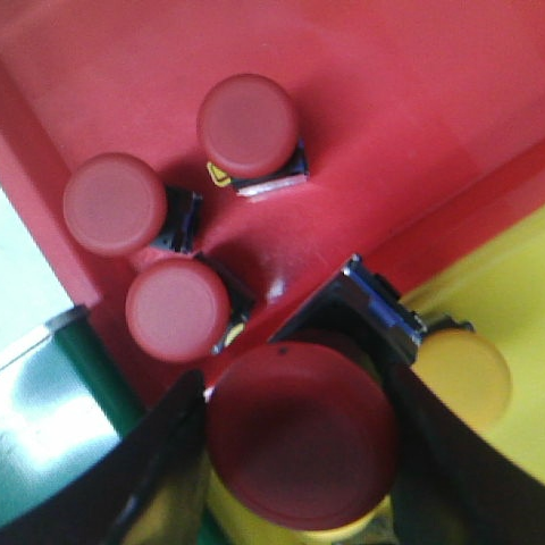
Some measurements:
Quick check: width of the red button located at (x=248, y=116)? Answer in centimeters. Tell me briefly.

Best guess: 3.7 centimetres.

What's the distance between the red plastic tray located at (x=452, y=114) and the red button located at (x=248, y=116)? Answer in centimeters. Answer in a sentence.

It comes to 12.1 centimetres.

